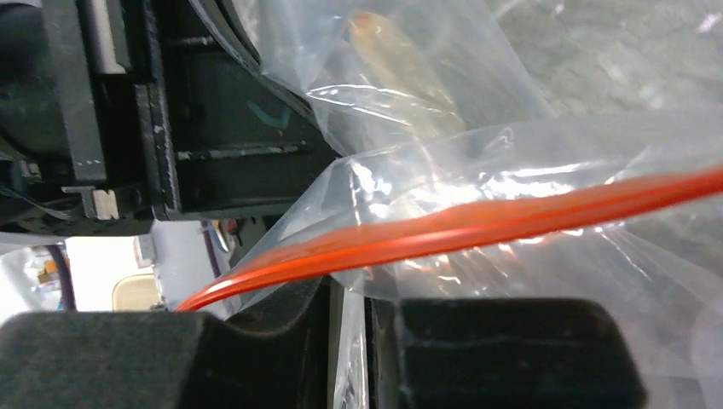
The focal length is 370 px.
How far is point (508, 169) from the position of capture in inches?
5.28

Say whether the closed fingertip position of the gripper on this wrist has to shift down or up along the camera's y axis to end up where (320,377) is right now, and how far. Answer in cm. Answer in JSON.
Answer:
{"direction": "down", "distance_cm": 1.7}

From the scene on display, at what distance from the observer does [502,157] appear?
5.34 inches

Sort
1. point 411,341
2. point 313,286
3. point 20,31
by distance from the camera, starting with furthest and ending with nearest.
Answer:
point 20,31 → point 313,286 → point 411,341

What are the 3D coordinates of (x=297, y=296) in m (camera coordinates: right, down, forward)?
(-0.016, 0.022, 0.086)

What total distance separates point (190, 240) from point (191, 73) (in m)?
0.393

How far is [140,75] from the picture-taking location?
0.117 m

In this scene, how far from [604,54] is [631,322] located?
0.080 m

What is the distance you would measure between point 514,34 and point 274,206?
10.6 centimetres

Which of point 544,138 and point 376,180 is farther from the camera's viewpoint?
point 376,180

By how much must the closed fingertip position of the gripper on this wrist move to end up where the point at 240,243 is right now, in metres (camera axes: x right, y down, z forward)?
(-0.106, 0.017, 0.174)

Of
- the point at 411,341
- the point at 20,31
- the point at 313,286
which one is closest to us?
the point at 411,341

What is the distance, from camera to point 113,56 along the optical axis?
0.112 m

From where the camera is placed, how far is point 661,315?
10.3 centimetres

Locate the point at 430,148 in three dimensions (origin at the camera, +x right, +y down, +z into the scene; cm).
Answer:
(2.7, -2.3, 16.1)

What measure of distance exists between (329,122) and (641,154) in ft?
0.344

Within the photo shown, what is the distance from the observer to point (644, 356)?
0.352 ft

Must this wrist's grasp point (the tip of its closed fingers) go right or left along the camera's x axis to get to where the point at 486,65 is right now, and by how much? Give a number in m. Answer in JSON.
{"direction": "right", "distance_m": 0.049}

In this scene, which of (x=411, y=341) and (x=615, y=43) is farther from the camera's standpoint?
(x=615, y=43)

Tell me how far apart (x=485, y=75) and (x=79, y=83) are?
0.134 metres

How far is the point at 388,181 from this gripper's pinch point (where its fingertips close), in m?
0.031

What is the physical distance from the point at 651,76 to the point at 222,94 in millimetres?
136

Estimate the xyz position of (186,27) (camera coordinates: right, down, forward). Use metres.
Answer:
(-0.063, -0.061, 0.128)

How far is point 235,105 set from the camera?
0.451 feet

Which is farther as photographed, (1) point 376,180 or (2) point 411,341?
(1) point 376,180

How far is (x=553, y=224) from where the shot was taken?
8.5cm

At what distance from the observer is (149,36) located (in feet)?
0.389
